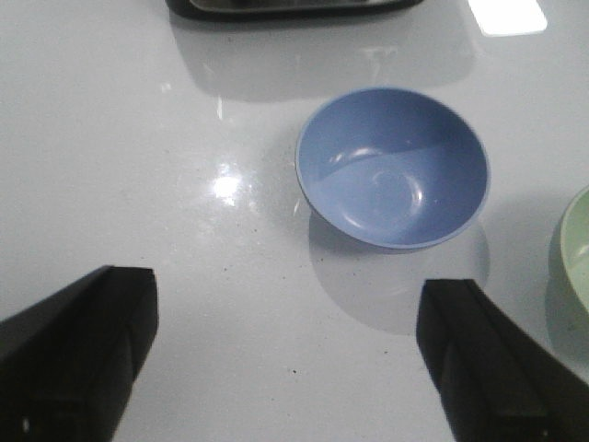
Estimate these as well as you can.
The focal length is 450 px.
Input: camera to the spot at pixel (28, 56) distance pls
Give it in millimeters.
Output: roughly 429 mm
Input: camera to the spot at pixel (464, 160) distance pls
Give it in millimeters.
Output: roughly 332 mm
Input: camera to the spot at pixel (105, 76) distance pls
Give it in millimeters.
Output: roughly 418 mm
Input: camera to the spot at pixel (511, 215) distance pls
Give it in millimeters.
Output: roughly 357 mm
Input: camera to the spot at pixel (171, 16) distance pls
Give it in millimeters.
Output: roughly 457 mm
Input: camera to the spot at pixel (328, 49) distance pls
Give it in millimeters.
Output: roughly 438 mm
